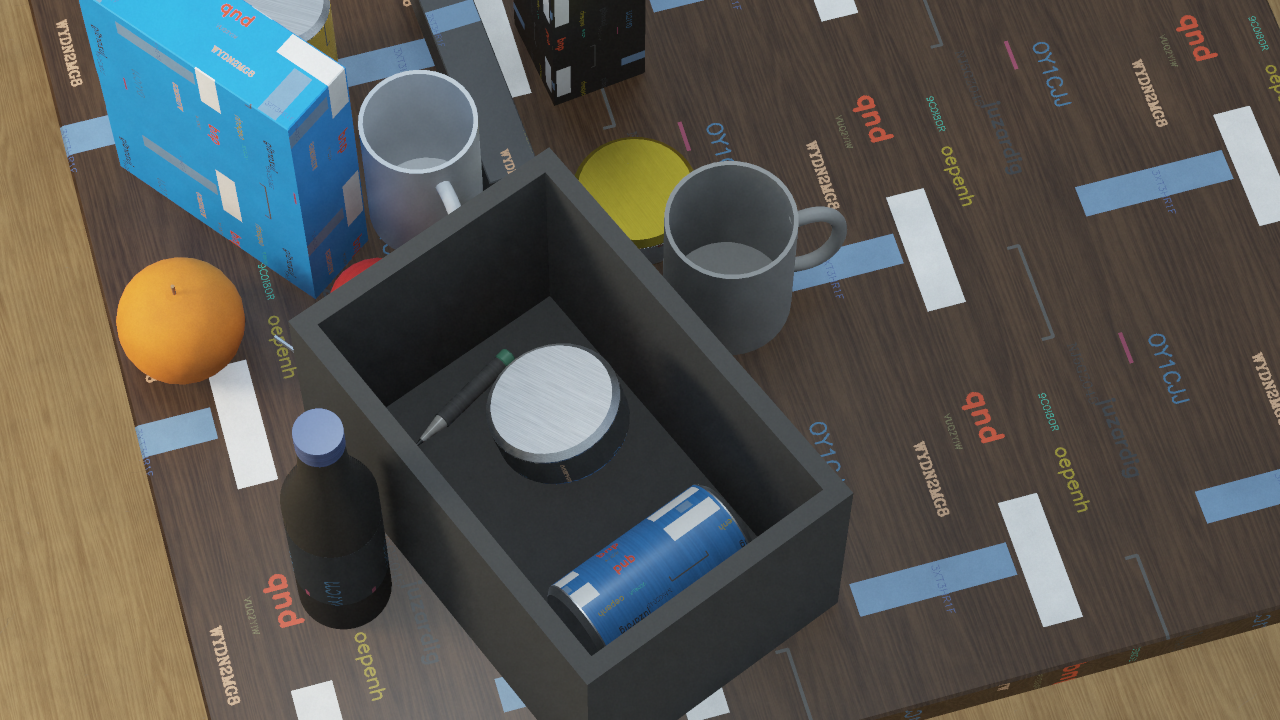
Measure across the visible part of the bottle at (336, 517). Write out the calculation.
Real size ~ 5.8 cm
Edge pixels: (285, 528), (380, 509)
Size in the image = sqrt((380 - 285)**2 + (528 - 509)**2) = 97 px
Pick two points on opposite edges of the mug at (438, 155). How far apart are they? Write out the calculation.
Real size ~ 7.6 cm
Edge pixels: (363, 165), (479, 150)
Size in the image = sqrt((479 - 363)**2 + (165 - 150)**2) = 117 px
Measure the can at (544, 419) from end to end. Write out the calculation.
Real size ~ 8.4 cm
Edge pixels: (495, 442), (620, 385)
Size in the image = sqrt((620 - 495)**2 + (442 - 385)**2) = 137 px
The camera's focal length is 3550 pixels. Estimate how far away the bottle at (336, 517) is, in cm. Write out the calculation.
Distance = focal length * real size / size in the image = 3550 * 5.8 / 97 = 212.3 cm
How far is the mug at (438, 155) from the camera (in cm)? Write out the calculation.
Distance = focal length * real size / size in the image = 3550 * 7.6 / 117 = 230.6 cm
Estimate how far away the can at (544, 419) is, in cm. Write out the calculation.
Distance = focal length * real size / size in the image = 3550 * 8.4 / 137 = 217.7 cm
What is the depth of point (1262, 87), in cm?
243.9
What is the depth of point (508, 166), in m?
2.36
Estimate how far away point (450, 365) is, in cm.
233.7
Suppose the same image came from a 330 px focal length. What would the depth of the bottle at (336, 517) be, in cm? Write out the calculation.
Distance = focal length * real size / size in the image = 330 * 5.8 / 97 = 19.7 cm
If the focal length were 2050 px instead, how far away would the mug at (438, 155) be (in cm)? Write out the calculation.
Distance = focal length * real size / size in the image = 2050 * 7.6 / 117 = 133.2 cm
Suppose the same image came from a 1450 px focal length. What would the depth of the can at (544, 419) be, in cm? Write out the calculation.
Distance = focal length * real size / size in the image = 1450 * 8.4 / 137 = 88.9 cm
